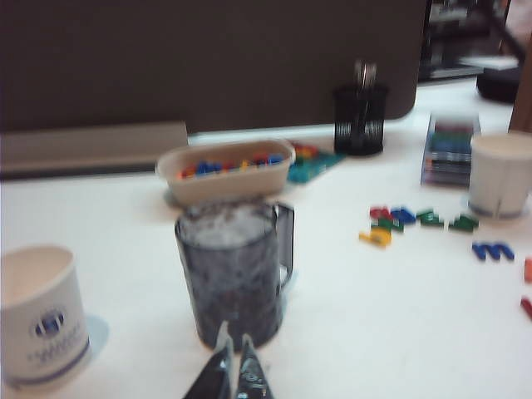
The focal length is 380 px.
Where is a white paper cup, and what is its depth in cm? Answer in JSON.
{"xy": [45, 337], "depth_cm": 25.1}
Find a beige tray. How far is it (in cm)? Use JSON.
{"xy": [258, 180], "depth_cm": 49.4}
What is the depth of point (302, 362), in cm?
27.9
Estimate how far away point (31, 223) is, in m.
0.498
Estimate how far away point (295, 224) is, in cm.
45.1
